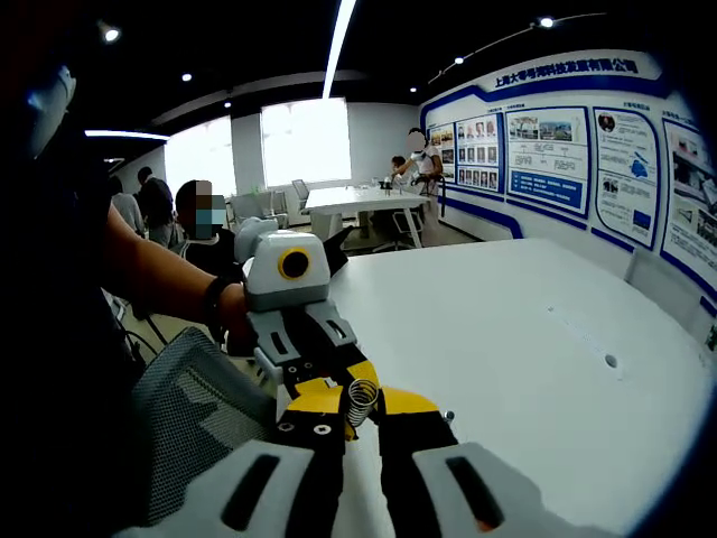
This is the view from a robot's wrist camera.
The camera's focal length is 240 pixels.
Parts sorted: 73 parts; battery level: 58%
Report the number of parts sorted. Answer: 73 parts have been sorted.
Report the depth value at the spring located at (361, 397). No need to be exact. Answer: approx. 11 cm
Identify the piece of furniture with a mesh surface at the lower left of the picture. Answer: It is a chair with a grey mesh back.
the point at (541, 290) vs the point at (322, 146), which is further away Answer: the point at (322, 146)
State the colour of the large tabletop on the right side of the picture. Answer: The tabletop is white.
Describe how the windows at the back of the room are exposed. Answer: The windows are overexposed and appear as bright white areas.
